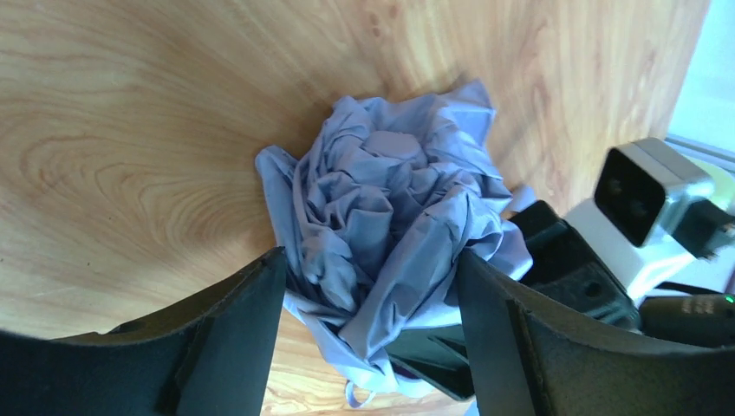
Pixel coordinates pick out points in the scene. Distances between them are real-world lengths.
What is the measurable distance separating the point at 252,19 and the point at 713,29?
697mm

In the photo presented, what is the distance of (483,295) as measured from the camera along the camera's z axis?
11.3 centimetres

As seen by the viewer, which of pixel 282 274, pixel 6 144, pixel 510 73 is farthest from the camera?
pixel 510 73

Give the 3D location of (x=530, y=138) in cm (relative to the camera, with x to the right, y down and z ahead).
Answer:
(12.7, -6.0, 30.5)

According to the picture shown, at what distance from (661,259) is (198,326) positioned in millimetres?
205

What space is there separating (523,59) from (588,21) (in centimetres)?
8.6

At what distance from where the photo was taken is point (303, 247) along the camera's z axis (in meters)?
0.136

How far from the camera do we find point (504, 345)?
0.095 meters

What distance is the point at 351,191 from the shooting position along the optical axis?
139 millimetres

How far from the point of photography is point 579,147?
0.402 m

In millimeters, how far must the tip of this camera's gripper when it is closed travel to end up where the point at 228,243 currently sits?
59

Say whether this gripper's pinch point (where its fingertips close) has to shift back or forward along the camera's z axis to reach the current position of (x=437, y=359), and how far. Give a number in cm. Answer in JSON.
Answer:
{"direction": "forward", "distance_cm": 4.7}

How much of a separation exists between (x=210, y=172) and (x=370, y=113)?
69 mm

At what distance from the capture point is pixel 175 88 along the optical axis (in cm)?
11.4

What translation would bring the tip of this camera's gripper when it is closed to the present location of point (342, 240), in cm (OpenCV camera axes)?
(-1.0, -0.7, -1.5)

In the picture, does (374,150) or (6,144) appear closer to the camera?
(6,144)

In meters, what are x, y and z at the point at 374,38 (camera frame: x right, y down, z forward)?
(0.000, -0.072, 0.155)

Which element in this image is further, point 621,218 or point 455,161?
point 621,218

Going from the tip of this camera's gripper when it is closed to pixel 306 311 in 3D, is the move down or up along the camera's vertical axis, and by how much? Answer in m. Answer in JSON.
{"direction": "down", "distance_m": 0.022}

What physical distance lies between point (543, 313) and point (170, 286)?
0.435 ft

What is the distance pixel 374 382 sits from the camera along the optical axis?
0.169m

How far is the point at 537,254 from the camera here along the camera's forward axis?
206 millimetres

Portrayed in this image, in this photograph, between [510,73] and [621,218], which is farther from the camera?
[510,73]

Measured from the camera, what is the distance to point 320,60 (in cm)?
14.2

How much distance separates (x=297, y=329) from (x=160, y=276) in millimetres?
94

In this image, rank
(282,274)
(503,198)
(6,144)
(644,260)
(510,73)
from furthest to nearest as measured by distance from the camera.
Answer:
(510,73)
(644,260)
(503,198)
(282,274)
(6,144)

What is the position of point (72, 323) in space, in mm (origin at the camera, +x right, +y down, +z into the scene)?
(-103, 38, 126)
